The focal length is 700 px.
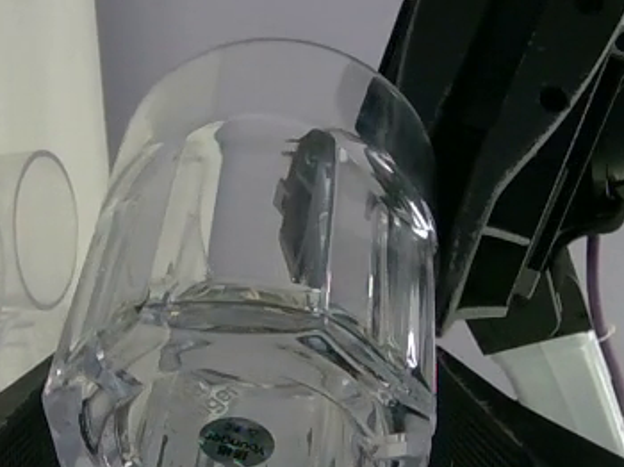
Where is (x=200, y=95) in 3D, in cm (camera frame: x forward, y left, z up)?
(14.9, 2.4, 2.9)

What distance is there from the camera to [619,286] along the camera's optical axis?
807mm

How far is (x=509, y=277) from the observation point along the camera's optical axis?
21.3 cm

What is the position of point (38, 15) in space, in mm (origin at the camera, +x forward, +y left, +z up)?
(557, 221, 176)

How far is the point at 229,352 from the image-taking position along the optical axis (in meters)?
0.103

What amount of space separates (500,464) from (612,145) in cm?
23.0

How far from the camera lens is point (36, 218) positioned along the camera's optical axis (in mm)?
438

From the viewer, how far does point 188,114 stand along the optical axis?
14.4 centimetres

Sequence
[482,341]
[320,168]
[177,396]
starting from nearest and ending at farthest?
[177,396]
[320,168]
[482,341]

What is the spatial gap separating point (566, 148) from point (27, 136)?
1.447ft

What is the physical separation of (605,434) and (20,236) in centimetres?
36.6

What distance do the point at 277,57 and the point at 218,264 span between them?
0.067m

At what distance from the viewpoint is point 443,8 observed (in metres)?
0.195

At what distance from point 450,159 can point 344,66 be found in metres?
0.040

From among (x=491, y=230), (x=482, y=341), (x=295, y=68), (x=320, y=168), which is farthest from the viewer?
(x=482, y=341)

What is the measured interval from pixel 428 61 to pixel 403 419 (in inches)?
4.43

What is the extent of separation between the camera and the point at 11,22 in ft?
1.669

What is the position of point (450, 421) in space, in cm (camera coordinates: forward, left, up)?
(10.8, -2.1, -2.9)

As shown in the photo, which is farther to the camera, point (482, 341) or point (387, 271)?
point (482, 341)

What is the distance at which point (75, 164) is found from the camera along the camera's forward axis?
63.6 cm

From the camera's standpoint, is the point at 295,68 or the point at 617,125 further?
the point at 617,125

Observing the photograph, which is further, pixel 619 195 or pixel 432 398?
pixel 619 195

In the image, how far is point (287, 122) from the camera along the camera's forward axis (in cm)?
14.0
